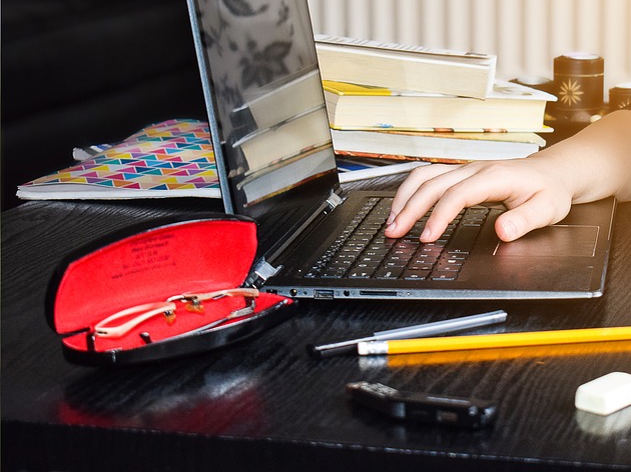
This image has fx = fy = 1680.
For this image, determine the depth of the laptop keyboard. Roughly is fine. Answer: 115 centimetres, roughly.
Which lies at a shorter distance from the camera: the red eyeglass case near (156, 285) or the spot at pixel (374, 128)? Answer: The nearer one is the red eyeglass case near (156, 285).
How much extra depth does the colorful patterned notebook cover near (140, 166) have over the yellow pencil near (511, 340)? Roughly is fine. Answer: Around 40 centimetres, I think.
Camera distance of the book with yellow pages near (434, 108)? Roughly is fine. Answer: The depth is 148 centimetres.
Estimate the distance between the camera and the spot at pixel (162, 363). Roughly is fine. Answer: Maybe 98 centimetres.
